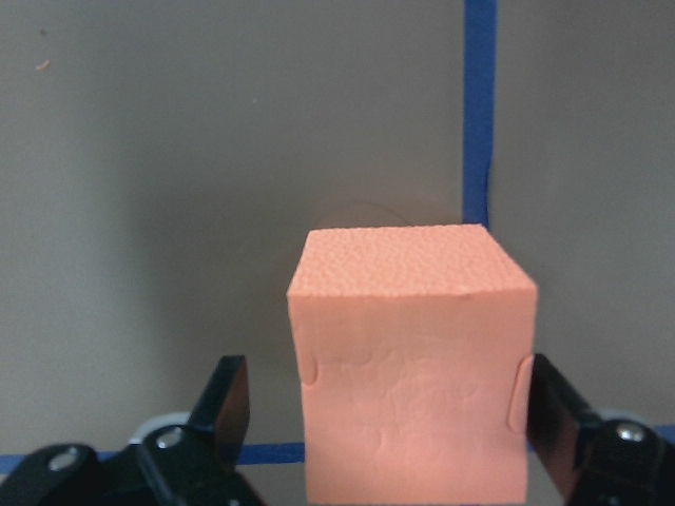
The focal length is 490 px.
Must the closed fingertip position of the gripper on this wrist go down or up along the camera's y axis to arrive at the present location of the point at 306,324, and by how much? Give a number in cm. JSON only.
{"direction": "up", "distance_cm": 2.1}

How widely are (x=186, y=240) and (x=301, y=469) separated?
10.7 cm

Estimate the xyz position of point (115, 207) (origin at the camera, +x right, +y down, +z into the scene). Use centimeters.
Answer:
(-8.1, -1.6, 17.4)

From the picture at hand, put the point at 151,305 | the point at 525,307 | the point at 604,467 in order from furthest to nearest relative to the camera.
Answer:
the point at 151,305 → the point at 525,307 → the point at 604,467

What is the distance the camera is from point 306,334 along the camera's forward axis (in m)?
0.120

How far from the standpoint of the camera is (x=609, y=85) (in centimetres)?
15.7

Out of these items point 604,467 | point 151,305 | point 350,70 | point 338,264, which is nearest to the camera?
point 604,467

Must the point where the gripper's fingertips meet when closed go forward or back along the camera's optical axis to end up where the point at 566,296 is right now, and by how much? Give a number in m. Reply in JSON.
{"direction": "forward", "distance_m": 0.020}

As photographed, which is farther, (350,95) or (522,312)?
(350,95)

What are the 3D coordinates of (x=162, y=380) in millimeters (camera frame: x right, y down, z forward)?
(-72, 51, 195)

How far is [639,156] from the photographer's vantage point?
0.536ft

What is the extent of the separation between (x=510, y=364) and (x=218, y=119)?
0.117m

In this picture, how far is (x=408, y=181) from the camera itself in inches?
6.62

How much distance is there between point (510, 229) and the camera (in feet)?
0.565

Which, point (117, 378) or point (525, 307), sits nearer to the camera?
point (525, 307)

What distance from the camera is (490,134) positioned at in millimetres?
163

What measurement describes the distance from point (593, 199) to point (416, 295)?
0.090m

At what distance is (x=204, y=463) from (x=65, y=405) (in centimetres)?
14.0

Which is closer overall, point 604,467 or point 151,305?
point 604,467

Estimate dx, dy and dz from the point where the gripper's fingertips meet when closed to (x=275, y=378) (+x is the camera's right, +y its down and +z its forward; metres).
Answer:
(-0.039, 0.011, 0.034)

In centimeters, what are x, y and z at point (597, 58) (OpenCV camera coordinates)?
(7.9, -6.1, 15.4)

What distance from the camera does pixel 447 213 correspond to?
6.73 inches

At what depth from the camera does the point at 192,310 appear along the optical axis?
0.608 feet

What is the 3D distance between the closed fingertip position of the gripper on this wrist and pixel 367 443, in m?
0.034

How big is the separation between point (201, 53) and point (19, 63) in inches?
2.39

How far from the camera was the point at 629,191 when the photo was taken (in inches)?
6.57

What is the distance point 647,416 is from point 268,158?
0.579ft
